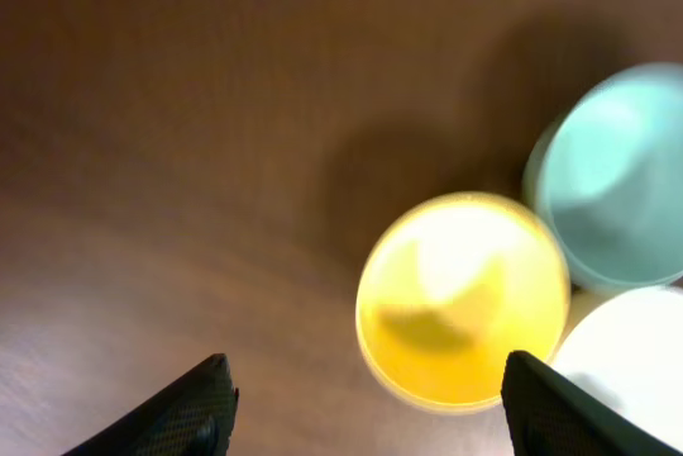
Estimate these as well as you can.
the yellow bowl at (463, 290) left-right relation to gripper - right
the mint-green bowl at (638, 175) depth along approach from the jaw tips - 19 centimeters
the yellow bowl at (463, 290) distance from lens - 28 centimeters
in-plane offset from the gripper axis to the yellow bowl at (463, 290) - right 6 centimeters, then down 9 centimeters
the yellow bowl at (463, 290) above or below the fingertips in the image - above
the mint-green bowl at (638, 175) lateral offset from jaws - right 18 centimeters
